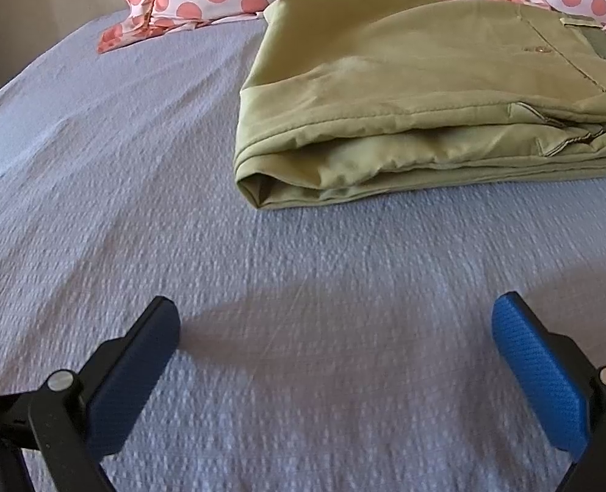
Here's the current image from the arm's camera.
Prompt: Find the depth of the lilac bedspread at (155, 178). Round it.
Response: The lilac bedspread at (155, 178) sits about 7 in away.

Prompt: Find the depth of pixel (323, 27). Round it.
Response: Pixel (323, 27) sits about 9 in away.

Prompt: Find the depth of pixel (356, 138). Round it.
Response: Pixel (356, 138) sits about 6 in away.

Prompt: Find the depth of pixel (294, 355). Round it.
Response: Pixel (294, 355) sits about 4 in away.

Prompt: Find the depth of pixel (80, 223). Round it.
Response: Pixel (80, 223) sits about 6 in away.

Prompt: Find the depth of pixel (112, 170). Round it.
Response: Pixel (112, 170) sits about 7 in away.

